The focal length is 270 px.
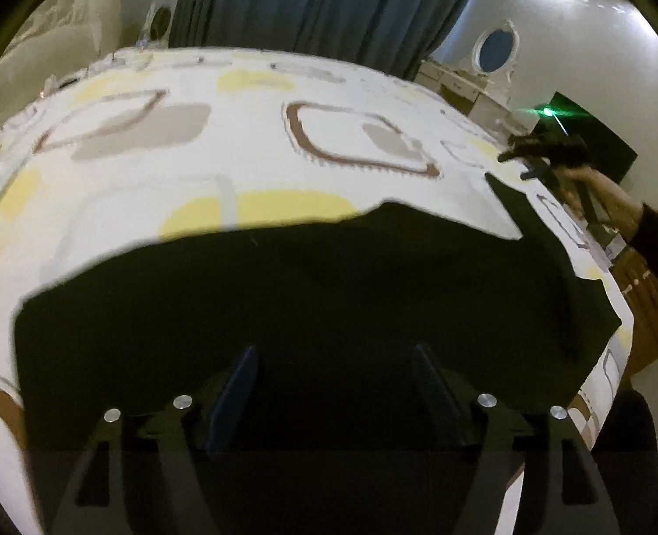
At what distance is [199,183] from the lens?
0.691ft

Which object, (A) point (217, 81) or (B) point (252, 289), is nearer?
(B) point (252, 289)

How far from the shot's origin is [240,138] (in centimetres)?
28.1

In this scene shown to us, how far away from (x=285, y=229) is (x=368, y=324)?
8.4 cm

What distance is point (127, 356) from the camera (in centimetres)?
9.9

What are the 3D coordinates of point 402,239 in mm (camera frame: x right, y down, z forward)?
(60, -23, 212)

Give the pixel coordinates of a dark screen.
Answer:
(596,133)

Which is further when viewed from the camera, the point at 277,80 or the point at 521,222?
the point at 277,80

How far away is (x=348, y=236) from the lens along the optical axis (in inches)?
7.49

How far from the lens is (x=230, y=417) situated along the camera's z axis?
7.7 centimetres

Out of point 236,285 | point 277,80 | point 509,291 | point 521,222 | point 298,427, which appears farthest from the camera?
point 277,80

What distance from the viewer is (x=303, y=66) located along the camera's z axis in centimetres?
76.2

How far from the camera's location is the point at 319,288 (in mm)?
159

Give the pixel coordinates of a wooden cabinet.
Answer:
(652, 309)

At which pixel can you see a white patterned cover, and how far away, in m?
(245,151), 0.262 m

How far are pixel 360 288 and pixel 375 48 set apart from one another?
3.225 m

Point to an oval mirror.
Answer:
(495, 51)

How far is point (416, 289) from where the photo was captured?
0.599ft

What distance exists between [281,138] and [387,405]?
12.15 inches

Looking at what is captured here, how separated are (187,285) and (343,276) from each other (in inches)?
3.75

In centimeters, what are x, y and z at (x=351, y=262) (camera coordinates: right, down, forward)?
(1.5, -0.4, 17.8)
